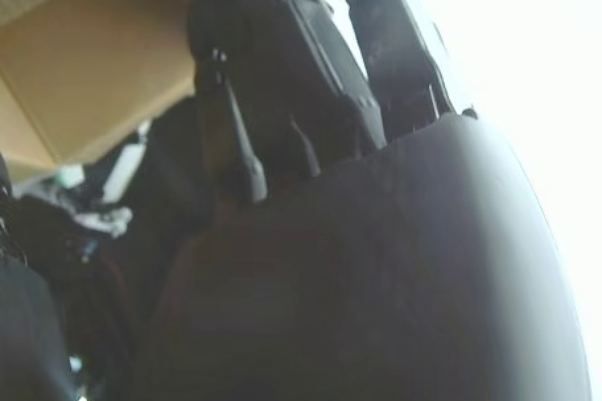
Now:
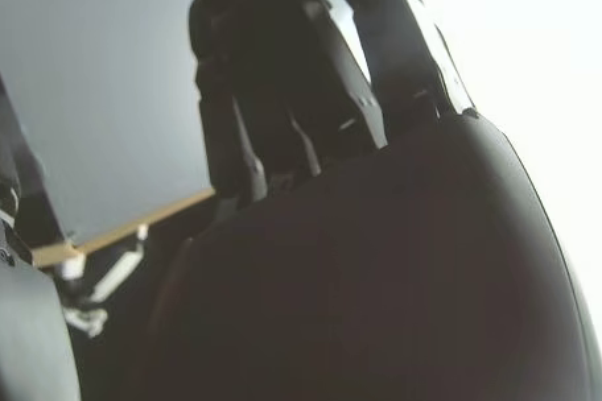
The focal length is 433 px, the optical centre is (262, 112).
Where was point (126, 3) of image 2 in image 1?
out of view
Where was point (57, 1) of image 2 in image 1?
out of view
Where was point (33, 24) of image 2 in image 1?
out of view
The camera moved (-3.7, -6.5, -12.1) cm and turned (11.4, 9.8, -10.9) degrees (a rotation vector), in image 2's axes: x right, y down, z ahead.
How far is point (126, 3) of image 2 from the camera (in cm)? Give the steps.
Match in image 1: out of view, so can't triangulate
Depth by eye ≈ 28.2 cm
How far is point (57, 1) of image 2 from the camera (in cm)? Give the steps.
Match in image 1: out of view, so can't triangulate
Depth by eye ≈ 26.6 cm
